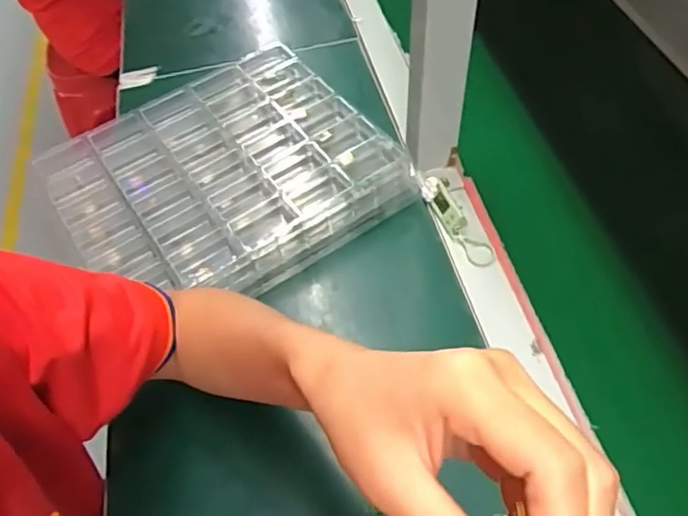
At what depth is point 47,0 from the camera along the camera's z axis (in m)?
1.00

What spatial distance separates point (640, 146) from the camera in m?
0.82

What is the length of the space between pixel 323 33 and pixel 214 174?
0.916 ft

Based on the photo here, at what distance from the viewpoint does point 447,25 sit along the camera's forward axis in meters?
0.47

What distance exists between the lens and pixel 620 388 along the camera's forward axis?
960 millimetres

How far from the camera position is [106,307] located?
0.34 meters

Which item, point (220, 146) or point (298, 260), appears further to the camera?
point (220, 146)

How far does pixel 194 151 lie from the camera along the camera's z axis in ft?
1.89

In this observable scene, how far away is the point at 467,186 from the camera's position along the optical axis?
570 millimetres

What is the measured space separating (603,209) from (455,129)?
45.8 centimetres

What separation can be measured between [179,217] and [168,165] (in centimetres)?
6.7

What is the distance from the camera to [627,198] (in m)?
0.88

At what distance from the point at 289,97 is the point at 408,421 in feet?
1.56

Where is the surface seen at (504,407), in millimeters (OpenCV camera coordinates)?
(49, 45, 175)

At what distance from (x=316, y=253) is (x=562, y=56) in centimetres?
44.4

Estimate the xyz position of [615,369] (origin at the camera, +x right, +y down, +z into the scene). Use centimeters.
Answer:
(44.9, 18.6, 96.0)

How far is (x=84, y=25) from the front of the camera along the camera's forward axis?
3.396 ft

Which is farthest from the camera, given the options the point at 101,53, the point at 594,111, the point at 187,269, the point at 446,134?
the point at 101,53

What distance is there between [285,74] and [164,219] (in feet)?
0.70

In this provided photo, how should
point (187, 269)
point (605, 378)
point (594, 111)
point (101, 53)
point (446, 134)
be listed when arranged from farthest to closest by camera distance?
1. point (101, 53)
2. point (605, 378)
3. point (594, 111)
4. point (446, 134)
5. point (187, 269)

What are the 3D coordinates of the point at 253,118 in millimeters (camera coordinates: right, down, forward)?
(-93, -143, 595)

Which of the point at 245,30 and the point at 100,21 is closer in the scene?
the point at 245,30
